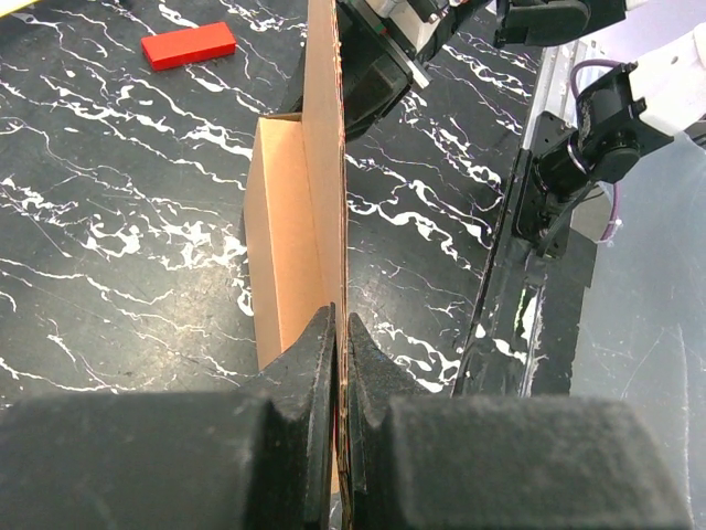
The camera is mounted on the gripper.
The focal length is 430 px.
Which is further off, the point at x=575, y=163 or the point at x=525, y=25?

Probably the point at x=575, y=163.

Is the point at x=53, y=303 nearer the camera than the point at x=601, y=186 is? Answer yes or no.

yes

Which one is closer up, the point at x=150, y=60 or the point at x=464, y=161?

Closer: the point at x=150, y=60

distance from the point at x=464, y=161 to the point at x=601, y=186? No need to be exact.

That's roughly 0.21 meters.

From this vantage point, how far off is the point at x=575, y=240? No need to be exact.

The depth is 0.52 meters.

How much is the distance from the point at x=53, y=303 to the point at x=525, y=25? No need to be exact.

That's roughly 0.40 meters.

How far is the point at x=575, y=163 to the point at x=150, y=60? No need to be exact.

Around 0.45 meters.

